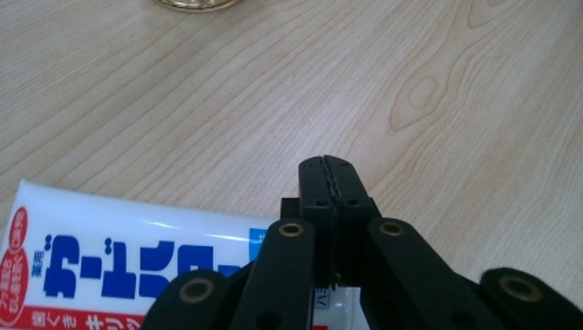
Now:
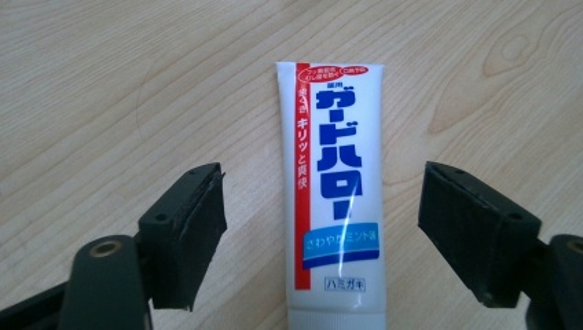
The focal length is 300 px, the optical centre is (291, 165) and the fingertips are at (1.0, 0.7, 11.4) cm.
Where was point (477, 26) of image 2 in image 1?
[379, 71]
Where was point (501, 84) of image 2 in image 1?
[412, 139]
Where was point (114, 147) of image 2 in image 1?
out of view
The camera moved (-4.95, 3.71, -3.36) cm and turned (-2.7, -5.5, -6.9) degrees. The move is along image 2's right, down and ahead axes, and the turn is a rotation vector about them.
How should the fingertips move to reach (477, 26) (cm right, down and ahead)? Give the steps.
Match in image 1: (379, 71)
Lens distortion: small
Without the rotation = (379, 71) rotated by (2.7, 5.5, 6.9) degrees = (425, 65)
Disparity in x = 425 - 477 = -52 px
Pixels from centre = 425 - 291 = 134 px
Depth = (focal length * move right - pixels from centre * move ahead) / disparity = (300 * (-4.95) - 134 * (-3.36)) / (-52) = (-1485 - (-450.24)) / (-52) = -1034.76 / (-52) = 19.9 cm
Right of the camera: about 12.5 cm
Down from the camera: about -9.3 cm
Offset = (right, down, depth) - fingertips = (12.5, -9.3, 19.9) - (1.0, 0.7, 11.4) = (11.5, -10.0, 8.5) cm
If I closed now, would that point be between the fingertips? no
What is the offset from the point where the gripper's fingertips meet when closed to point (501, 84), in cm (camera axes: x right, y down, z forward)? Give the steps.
Match in image 1: (412, 139)
Lens distortion: small
Without the rotation = (412, 139) rotated by (2.7, 5.5, 6.9) degrees = (451, 140)
Disparity in y = 140 - 84 = 56 px
Pixels from centre = 140 - 165 = -25 px
Depth = (focal length * move down - pixels from centre * move ahead) / disparity = (300 * 3.71 - (-25) * (-3.36)) / 56 = (1113 - 84) / 56 = 1029 / 56 = 18.4 cm
Right of the camera = (x - centre x) * depth / focal length = (501 - 291) * 18.4 / 300 = 12.9 cm
Down from the camera = (y - centre y) * depth / focal length = (84 - 165) * 18.4 / 300 = -5.0 cm
Offset = (right, down, depth) - fingertips = (12.9, -5.0, 18.4) - (1.0, 0.7, 11.4) = (11.9, -5.7, 7.0) cm
If I closed now, would that point be between the fingertips? no
